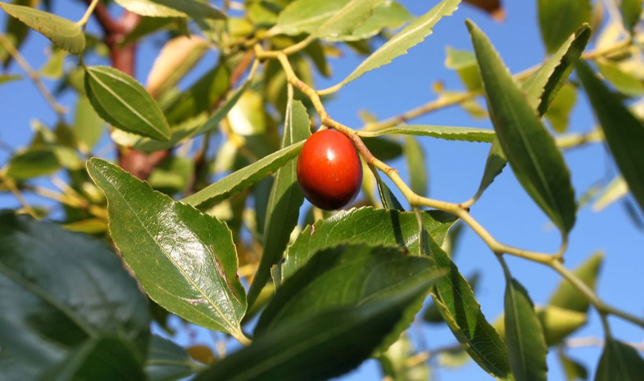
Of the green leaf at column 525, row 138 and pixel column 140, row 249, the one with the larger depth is pixel column 140, row 249.
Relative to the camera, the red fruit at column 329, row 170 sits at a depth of 26.6 cm.
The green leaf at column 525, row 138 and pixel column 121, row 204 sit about 10.7 cm from each other.
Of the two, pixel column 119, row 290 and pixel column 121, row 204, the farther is pixel column 121, row 204.
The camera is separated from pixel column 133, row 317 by 21.3 cm.
